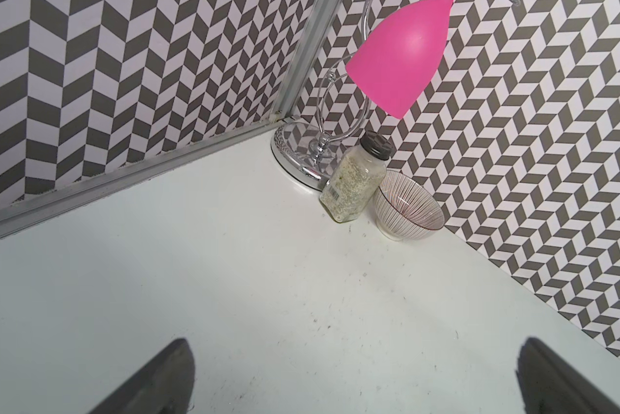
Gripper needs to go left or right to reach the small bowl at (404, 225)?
right
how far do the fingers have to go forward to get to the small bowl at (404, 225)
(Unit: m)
about 0.289 m
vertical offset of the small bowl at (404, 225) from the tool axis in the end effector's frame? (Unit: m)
down by 0.163 m
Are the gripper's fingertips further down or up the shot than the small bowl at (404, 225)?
down
